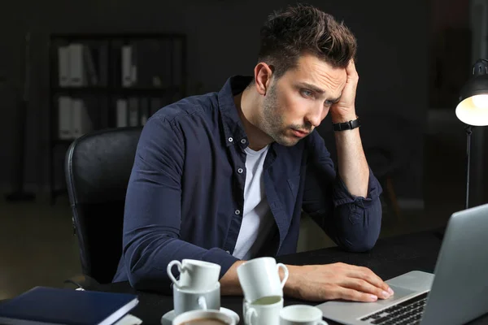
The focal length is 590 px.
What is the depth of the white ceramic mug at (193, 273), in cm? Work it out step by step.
Endpoints: (166, 271), (219, 277)
True size ≈ 7.8 cm
Apparent size = √((219 − 166)² + (277 − 271)²) = 53 px
Distance from the camera = focal length × true size ÷ apparent size = 590 × 7.8 ÷ 53 = 86.8 cm
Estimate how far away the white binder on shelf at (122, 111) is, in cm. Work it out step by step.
Endpoints: (122, 99), (122, 127)
True size ≈ 19.7 cm
Apparent size = 127 − 99 = 28 px
Distance from the camera = focal length × true size ÷ apparent size = 590 × 19.7 ÷ 28 = 415.1 cm
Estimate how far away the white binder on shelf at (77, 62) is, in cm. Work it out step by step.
Endpoints: (75, 43), (78, 86)
True size ≈ 30.7 cm
Apparent size = √((78 − 75)² + (86 − 43)²) = 43 px
Distance from the camera = focal length × true size ÷ apparent size = 590 × 30.7 ÷ 43 = 421.2 cm
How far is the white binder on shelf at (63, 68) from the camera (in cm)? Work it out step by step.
Endpoints: (63, 46), (64, 86)
True size ≈ 29.4 cm
Apparent size = √((64 − 63)² + (86 − 46)²) = 40 px
Distance from the camera = focal length × true size ÷ apparent size = 590 × 29.4 ÷ 40 = 433.6 cm
